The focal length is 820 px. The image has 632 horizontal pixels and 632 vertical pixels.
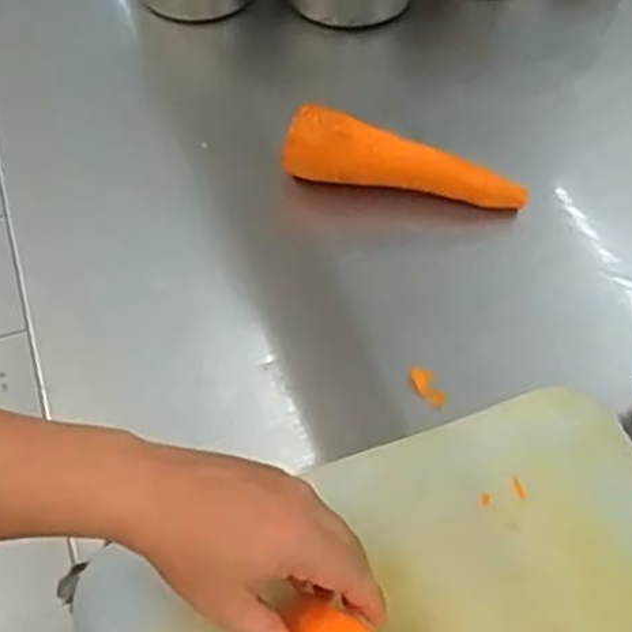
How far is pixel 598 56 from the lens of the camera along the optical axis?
2.506 ft

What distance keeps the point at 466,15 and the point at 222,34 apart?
24.3 centimetres

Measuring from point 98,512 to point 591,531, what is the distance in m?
0.279

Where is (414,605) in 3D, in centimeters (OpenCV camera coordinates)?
(5.4, 15.7, 45.8)

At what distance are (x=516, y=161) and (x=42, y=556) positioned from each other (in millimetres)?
965

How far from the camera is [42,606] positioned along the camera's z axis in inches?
49.79

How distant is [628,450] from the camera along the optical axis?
50.5cm

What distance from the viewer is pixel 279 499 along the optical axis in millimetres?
391

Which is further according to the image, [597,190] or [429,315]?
[597,190]

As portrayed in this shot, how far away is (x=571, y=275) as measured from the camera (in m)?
0.614

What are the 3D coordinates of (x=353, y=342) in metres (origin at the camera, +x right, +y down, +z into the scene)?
(0.026, 0.018, 0.576)

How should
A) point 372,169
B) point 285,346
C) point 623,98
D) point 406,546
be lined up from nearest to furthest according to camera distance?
point 406,546
point 285,346
point 372,169
point 623,98

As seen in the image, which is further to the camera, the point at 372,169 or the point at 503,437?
the point at 372,169

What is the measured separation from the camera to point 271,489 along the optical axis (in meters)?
0.395

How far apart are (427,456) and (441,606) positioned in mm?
86

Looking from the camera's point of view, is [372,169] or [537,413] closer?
[537,413]

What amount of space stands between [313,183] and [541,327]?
0.206 m

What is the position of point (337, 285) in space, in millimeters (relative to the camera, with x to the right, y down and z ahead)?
(15, -23, 601)

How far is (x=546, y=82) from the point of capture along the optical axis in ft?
2.453

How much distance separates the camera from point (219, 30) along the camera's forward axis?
771 mm

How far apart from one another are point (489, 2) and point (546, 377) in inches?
17.06

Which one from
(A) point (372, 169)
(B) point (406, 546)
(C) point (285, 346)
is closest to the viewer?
(B) point (406, 546)

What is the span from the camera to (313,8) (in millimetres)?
750
